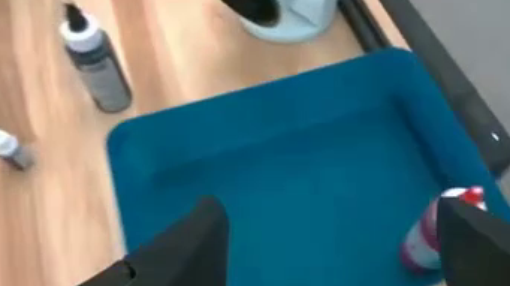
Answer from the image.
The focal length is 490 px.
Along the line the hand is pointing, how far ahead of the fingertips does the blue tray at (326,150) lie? Around 299 millimetres
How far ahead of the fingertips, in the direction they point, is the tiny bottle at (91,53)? Around 280 millimetres
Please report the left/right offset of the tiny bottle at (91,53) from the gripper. Left 164 millimetres
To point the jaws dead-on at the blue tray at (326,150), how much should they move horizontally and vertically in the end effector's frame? Right 24 millimetres, down 110 millimetres
